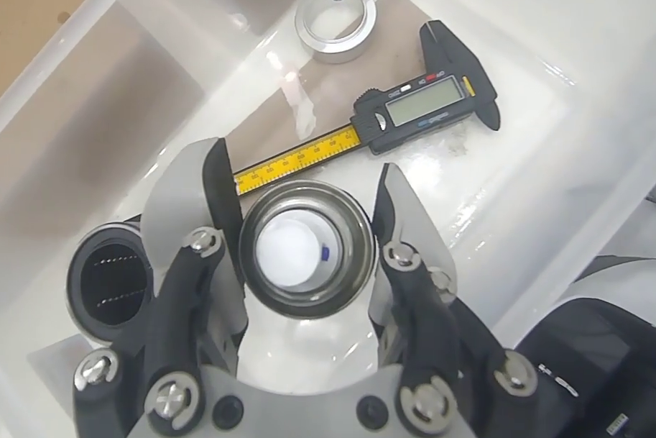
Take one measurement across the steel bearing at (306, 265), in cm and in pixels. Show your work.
Actual size ≈ 4.5 cm
Edge pixels: (306, 180), (306, 318)
Apparent size = 318 - 180 = 138 px
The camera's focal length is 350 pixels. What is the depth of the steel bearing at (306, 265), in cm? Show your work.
Depth = focal length · actual size / apparent size = 350 · 4.5 / 138 = 11.4 cm
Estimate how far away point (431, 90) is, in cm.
18.5
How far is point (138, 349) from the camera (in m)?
0.07
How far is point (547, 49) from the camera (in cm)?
19.4
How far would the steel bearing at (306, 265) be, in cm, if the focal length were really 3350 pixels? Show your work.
Depth = focal length · actual size / apparent size = 3350 · 4.5 / 138 = 109.2 cm
